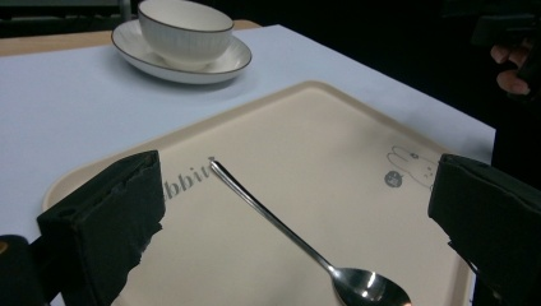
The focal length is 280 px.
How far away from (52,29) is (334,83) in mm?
1973

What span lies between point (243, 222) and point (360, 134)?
0.215 metres

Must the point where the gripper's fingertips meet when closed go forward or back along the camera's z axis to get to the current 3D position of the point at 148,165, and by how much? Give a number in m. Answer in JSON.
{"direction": "back", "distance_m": 0.034}

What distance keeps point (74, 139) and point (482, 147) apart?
0.531m

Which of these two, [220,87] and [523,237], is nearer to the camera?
[523,237]

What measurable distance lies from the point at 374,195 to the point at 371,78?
0.340 m

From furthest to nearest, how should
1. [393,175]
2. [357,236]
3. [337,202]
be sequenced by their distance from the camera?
[393,175] > [337,202] > [357,236]

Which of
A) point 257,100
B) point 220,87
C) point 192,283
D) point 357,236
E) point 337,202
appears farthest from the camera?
point 220,87

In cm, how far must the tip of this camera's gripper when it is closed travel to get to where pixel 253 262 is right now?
10.6

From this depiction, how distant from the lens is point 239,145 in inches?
11.16

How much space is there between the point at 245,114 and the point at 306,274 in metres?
0.196

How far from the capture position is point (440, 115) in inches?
18.88

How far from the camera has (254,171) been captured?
26.1 cm

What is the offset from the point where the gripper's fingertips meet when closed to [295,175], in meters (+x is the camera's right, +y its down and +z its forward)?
(0.015, 0.014, 0.157)

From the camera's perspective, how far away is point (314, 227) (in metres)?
0.227

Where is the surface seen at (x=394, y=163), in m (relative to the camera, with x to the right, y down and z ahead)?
(0.147, 0.012, 0.326)

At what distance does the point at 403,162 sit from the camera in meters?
0.331

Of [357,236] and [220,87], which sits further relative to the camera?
[220,87]

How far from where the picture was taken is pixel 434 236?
0.822ft

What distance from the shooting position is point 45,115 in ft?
0.835

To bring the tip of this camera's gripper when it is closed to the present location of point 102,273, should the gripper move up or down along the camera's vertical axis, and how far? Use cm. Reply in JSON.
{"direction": "down", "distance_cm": 1.9}

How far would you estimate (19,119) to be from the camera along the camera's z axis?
243 mm

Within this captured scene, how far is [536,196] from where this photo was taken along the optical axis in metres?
0.062

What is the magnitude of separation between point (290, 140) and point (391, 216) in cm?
12.8

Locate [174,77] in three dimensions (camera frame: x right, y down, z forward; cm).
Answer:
(-11.2, -8.9, 32.1)

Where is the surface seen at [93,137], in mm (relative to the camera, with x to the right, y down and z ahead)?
(-159, -15, 248)

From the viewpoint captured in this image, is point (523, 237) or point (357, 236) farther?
point (357, 236)
